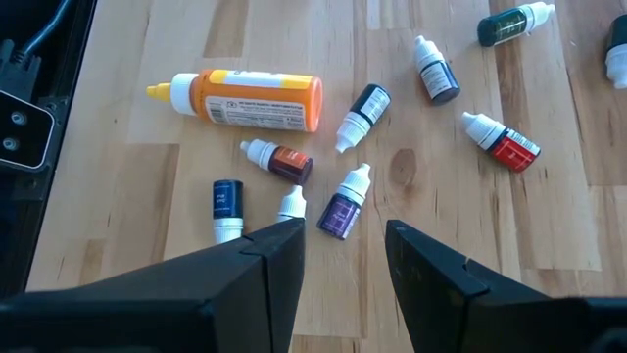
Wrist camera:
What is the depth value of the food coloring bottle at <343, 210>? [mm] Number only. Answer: 185
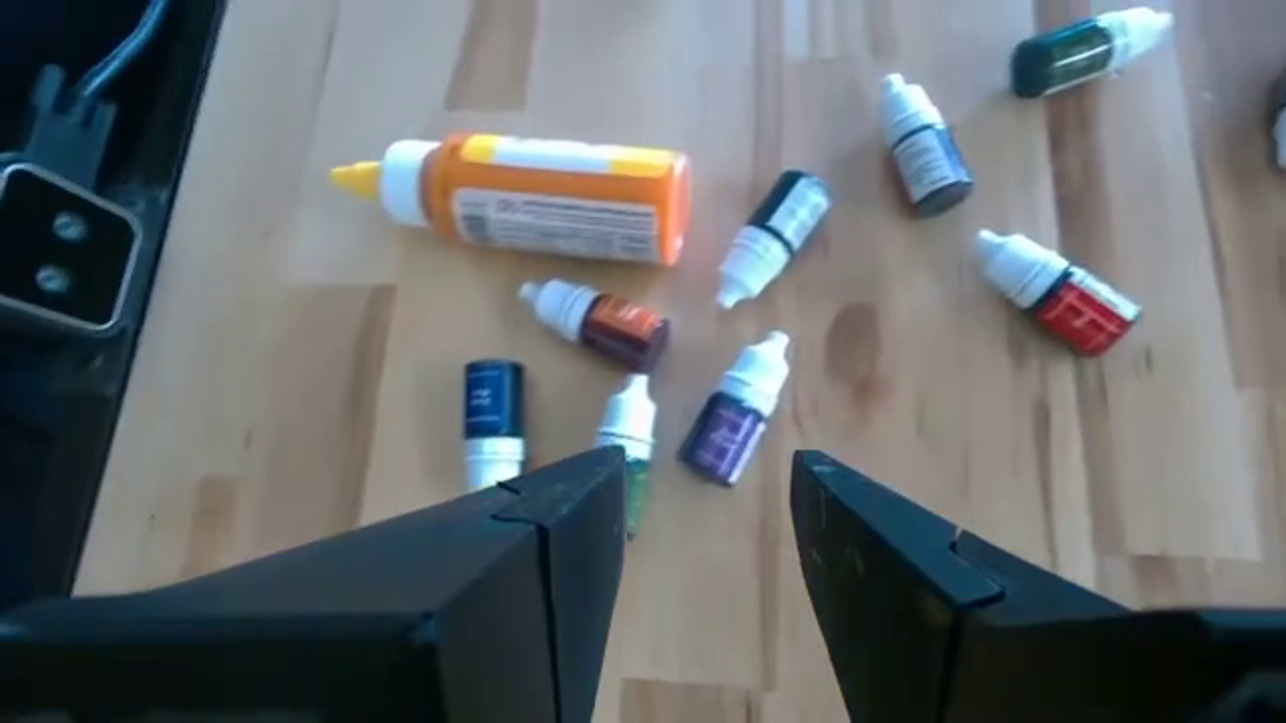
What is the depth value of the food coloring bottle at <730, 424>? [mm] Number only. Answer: 186
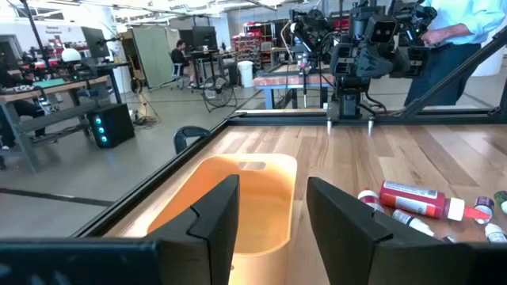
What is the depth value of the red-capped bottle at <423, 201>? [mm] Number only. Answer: 338
